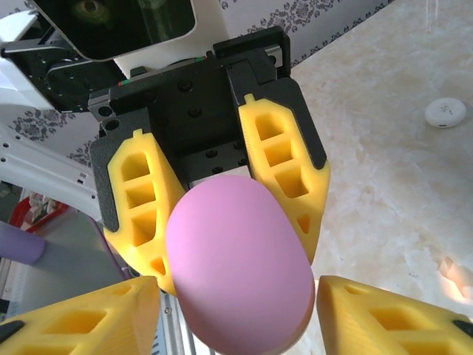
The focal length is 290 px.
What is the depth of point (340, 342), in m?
0.071
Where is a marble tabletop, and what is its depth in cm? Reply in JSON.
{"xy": [384, 126], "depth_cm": 47.4}
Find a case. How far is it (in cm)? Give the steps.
Location: (236, 252)
Endpoints: (176, 288), (300, 244)
Apparent size = sqrt((300 - 176)^2 + (288 - 244)^2) = 132 px
Physical size ≈ 3.7 cm
Distance from the camera = focal length * physical size / apparent size = 290 * 3.7 / 132 = 8.1 cm
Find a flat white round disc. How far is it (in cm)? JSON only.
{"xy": [445, 112], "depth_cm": 41.6}
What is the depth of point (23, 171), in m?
0.348
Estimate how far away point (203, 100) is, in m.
0.131
